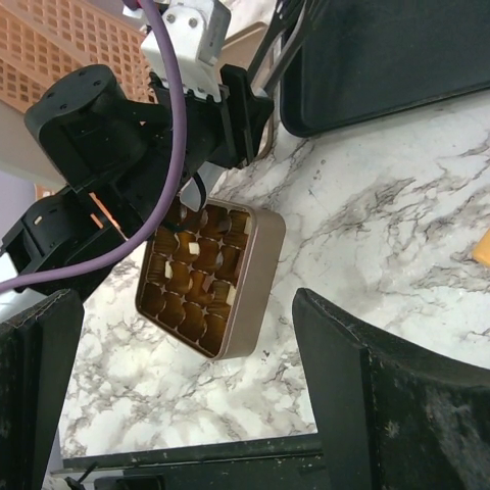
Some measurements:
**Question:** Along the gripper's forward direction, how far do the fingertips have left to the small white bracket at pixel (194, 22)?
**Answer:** 0.217 m

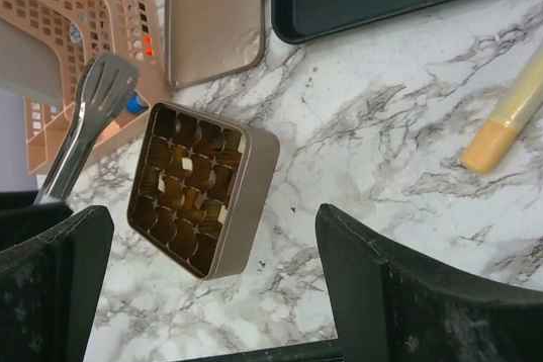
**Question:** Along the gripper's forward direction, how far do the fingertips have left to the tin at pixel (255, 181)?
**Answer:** 0.192 m

